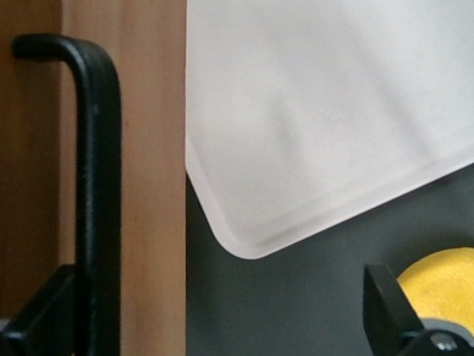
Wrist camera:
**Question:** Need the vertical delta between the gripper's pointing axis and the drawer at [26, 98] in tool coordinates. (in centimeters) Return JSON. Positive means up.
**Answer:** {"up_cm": 5.7}

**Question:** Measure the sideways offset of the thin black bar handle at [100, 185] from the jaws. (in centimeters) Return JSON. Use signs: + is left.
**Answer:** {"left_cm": 3.2}

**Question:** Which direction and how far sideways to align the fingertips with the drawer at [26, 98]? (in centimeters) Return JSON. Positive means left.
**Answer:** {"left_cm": 6.2}

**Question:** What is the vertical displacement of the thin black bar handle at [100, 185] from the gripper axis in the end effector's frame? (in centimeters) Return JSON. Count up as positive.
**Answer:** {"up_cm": 3.5}

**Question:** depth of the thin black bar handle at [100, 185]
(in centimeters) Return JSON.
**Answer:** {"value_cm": 13.0}

